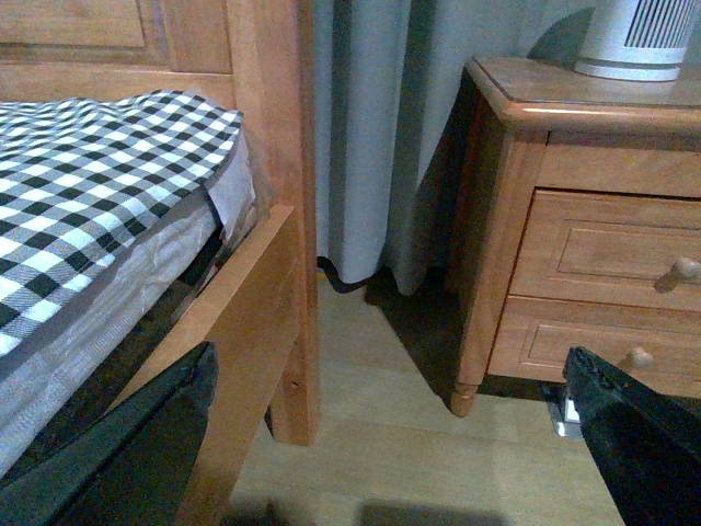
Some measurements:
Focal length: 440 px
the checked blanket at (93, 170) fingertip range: 23.2 centimeters
